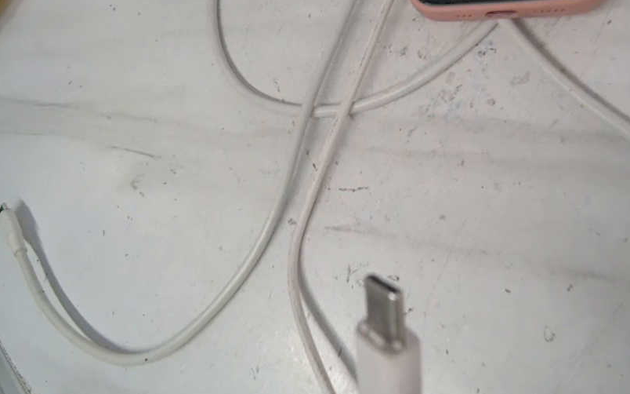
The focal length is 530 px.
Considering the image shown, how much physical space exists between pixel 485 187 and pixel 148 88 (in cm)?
19.1

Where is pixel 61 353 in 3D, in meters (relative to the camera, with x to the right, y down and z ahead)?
(-0.121, 0.069, 0.290)

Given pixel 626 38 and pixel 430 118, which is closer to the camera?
pixel 626 38

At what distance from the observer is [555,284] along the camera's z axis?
166mm

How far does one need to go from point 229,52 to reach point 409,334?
21.5cm

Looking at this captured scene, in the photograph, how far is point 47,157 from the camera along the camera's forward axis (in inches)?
12.89

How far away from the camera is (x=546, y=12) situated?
0.567ft

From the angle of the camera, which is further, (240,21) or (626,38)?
(240,21)

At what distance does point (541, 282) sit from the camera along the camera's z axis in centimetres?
16.9

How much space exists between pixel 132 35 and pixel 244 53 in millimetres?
86

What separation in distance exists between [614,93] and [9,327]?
1.032ft

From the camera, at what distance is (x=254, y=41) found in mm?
257

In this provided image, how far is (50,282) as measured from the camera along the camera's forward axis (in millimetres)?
305

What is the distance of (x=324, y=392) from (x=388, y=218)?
64 millimetres

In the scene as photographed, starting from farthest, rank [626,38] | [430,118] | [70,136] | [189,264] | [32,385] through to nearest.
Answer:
[70,136] → [32,385] → [189,264] → [430,118] → [626,38]

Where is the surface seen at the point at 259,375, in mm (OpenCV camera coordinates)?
(-20, 64, 224)

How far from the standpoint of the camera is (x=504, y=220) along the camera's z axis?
0.584ft

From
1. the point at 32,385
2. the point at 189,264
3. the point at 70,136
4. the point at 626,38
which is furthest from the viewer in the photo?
the point at 70,136

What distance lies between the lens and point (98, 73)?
1.042 ft

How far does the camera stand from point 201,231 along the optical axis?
0.831 feet

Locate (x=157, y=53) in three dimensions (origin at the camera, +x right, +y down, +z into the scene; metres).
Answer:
(-0.083, -0.074, 0.293)

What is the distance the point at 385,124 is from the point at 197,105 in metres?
0.106

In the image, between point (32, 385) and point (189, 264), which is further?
point (32, 385)
